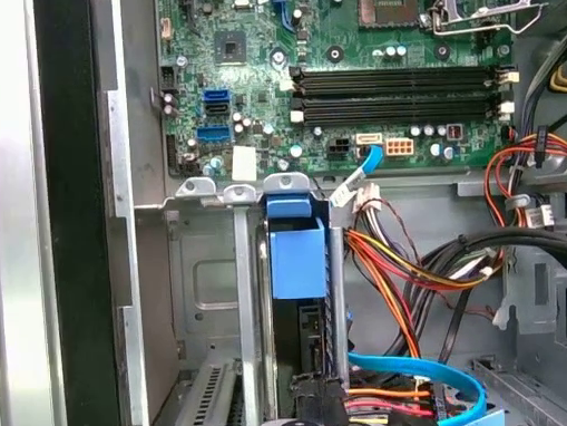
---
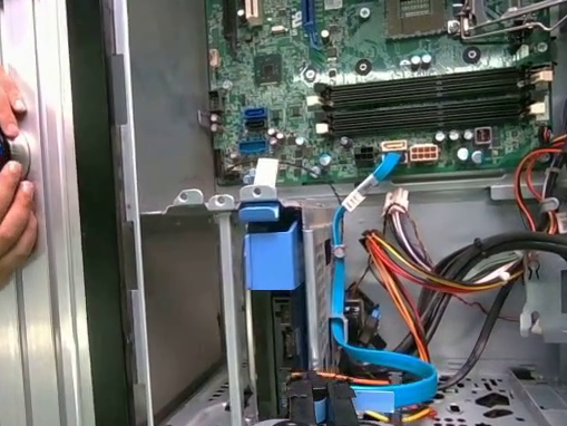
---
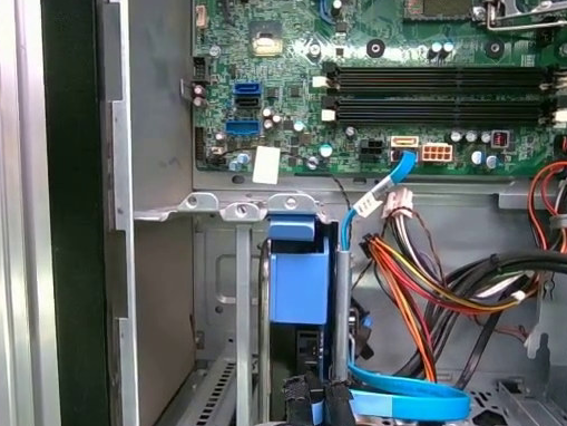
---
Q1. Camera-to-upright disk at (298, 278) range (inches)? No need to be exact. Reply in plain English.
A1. The distance from the camera to the upright disk at (298, 278) comes out to 6 inches.

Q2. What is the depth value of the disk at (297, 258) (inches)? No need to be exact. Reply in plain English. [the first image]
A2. From the lens, the disk at (297, 258) is about 7 inches away.

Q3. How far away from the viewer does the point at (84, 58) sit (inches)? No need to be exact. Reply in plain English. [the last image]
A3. The scene depth at the point at (84, 58) is 6 inches.

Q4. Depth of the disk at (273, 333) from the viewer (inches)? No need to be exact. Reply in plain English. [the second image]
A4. By my estimate, the disk at (273, 333) is 8 inches from the camera.

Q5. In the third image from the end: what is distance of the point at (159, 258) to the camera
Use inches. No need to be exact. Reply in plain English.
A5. The z-distance from the camera to the point at (159, 258) is 12 inches.

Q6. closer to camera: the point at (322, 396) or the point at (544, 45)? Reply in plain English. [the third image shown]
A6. Of the two, the point at (322, 396) and the point at (544, 45), the one nearest the camera is the point at (322, 396).

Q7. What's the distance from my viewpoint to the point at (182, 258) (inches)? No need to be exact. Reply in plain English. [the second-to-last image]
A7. The camera sees the point at (182, 258) at a depth of 12 inches.

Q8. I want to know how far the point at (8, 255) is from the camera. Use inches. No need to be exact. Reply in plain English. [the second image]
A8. The z-distance from the camera to the point at (8, 255) is 16 inches.

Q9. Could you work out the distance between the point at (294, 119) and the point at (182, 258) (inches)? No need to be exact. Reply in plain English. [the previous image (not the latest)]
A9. The point at (294, 119) and the point at (182, 258) are 5 inches apart.

